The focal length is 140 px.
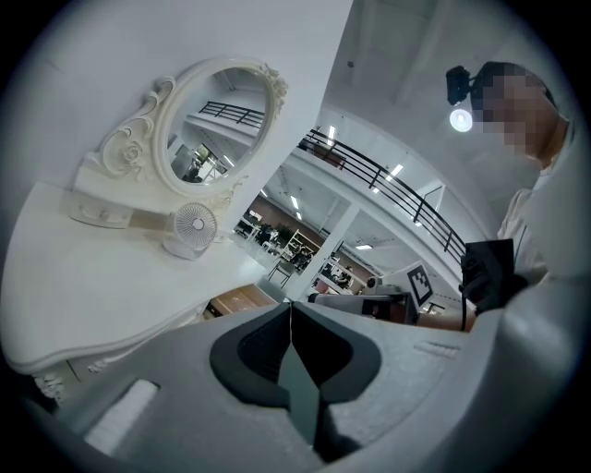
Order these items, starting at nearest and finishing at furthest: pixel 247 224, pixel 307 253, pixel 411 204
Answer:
pixel 411 204 → pixel 307 253 → pixel 247 224

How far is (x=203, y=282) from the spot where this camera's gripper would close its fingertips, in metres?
0.385

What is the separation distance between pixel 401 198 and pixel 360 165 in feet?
4.443

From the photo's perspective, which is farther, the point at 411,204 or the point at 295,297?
the point at 411,204

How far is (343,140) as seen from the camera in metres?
3.951

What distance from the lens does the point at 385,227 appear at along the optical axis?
8.961ft

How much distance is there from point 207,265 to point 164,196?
0.316 meters

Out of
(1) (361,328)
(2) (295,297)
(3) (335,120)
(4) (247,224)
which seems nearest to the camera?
(1) (361,328)

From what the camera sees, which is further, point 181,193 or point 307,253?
point 307,253

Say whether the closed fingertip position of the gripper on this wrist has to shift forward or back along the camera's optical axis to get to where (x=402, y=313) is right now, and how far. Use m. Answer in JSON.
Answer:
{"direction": "forward", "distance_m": 0.034}

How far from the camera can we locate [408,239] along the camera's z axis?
2.656 metres

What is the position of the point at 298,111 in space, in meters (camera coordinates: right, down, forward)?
(0.039, -0.808, 0.743)

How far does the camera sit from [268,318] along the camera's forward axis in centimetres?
8.1

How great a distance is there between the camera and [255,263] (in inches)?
33.70

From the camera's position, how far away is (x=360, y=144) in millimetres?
3767

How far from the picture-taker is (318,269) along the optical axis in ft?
8.785

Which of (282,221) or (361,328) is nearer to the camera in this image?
(361,328)

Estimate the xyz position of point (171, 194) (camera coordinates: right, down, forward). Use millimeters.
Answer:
(-472, -155, 433)

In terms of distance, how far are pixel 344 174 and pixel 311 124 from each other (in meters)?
1.980

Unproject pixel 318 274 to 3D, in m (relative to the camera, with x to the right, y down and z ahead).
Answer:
(0.515, 0.826, 2.749)

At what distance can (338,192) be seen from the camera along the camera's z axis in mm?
2794

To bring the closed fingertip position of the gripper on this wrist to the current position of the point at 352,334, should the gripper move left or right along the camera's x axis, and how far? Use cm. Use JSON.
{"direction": "right", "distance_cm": 2.2}

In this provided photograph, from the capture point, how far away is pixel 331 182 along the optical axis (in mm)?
2834

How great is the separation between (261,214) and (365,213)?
12.975 ft

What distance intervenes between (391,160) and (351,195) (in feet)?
8.591

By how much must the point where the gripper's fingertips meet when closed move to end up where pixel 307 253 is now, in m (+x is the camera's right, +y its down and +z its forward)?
(0.525, 0.671, 5.053)

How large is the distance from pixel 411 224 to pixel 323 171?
91.76 inches
